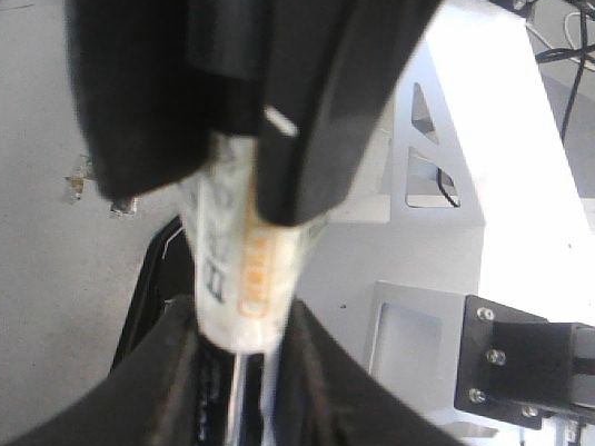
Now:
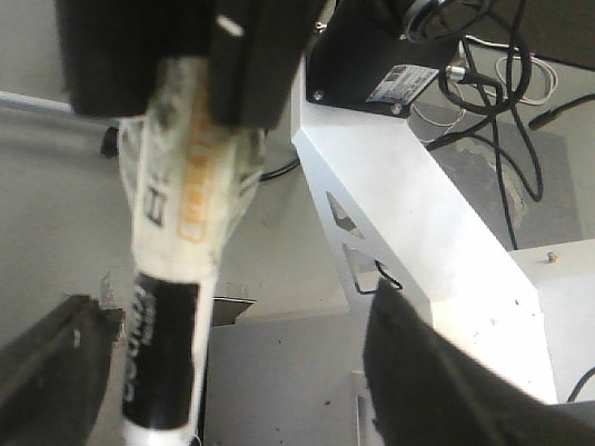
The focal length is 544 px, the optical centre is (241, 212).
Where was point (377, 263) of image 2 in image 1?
[441, 173]
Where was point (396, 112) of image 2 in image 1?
[517, 8]
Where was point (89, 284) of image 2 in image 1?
hidden
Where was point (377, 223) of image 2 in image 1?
[461, 129]
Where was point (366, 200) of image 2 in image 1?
[457, 101]
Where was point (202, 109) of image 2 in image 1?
moved
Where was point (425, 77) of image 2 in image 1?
out of view
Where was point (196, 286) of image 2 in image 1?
moved
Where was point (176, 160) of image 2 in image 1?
moved
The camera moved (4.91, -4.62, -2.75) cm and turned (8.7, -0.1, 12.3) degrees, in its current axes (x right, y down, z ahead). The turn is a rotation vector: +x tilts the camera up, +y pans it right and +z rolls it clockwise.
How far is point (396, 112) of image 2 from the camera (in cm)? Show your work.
Match in image 1: (517, 8)
Lens distortion: small
Without the rotation = (517, 8) rotated by (-8.7, 0.1, -12.3) degrees = (465, 47)
Disparity in x = 465 - 396 = 69 px
Pixels from centre = 465 - 241 = 224 px
Depth = (focal length · move right - pixels from centre · move ahead) / disparity = (544 · 4.91 - 224 · (-2.75)) / 69 = (2671.04 - (-616)) / 69 = 3287.04 / 69 = 47.6 cm
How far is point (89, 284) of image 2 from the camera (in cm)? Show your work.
Match in image 1: hidden, so can't triangulate
Depth ≈ 112.8 cm
